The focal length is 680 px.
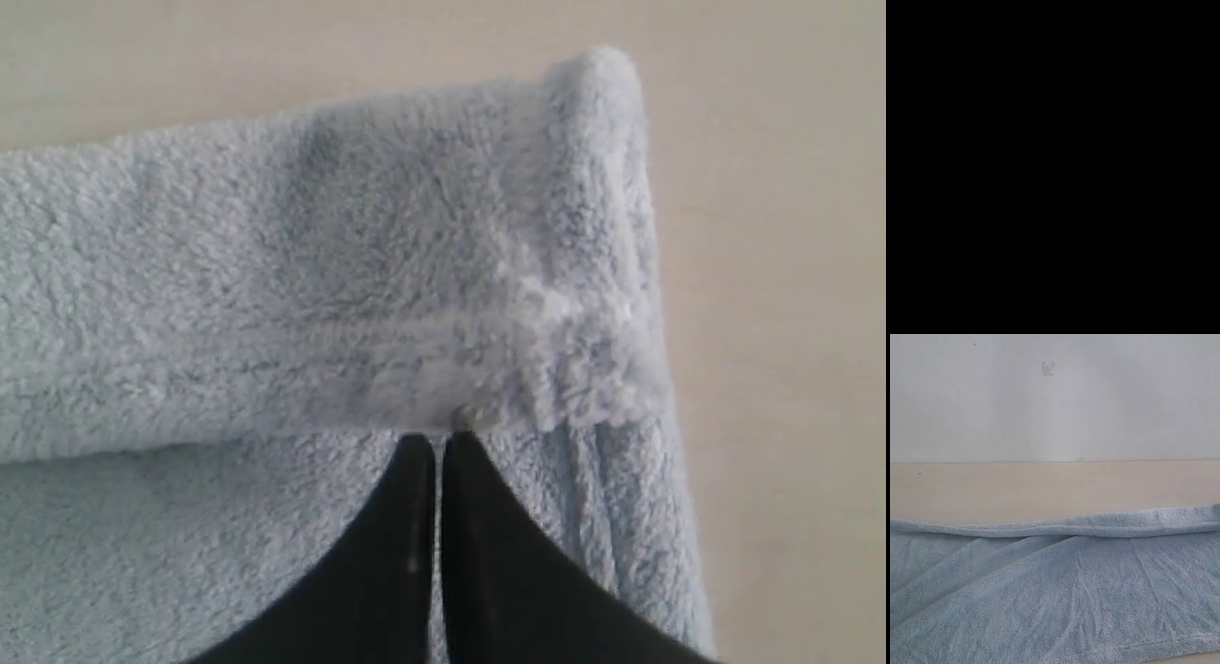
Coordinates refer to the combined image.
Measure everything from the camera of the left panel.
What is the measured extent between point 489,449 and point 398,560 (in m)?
0.063

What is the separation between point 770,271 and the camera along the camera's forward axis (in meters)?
0.145

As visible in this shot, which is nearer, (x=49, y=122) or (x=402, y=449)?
(x=402, y=449)

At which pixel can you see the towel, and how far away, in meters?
[278, 249], 0.143 meters

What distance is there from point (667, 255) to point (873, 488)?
0.202ft

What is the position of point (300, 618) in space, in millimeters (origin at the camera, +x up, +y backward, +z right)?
(-30, -65, -13)

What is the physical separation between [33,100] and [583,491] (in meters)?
0.159

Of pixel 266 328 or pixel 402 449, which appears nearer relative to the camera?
pixel 402 449

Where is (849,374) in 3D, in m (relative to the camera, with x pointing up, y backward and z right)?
(-0.014, -0.141, 0.083)

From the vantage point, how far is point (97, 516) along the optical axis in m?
0.153

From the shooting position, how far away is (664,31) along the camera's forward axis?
15.3 cm

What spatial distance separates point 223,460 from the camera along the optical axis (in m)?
0.150

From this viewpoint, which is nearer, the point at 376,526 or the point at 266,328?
the point at 376,526

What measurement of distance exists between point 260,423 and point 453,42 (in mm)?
95

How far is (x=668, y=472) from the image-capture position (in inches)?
5.35

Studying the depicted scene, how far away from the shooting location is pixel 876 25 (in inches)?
5.80

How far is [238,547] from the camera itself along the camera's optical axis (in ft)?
0.488

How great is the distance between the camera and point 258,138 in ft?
0.476
